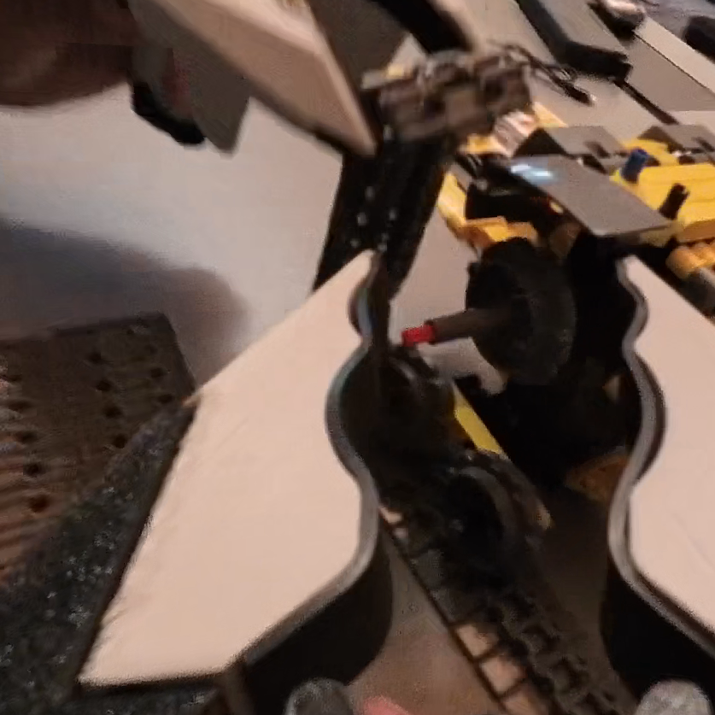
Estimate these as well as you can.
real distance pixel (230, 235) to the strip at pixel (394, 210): 16.4 cm
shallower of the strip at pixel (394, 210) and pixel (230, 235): the strip at pixel (394, 210)
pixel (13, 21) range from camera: 22.0 cm
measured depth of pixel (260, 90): 15.6 cm
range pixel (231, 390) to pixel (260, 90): 8.3 cm
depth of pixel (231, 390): 10.2 cm
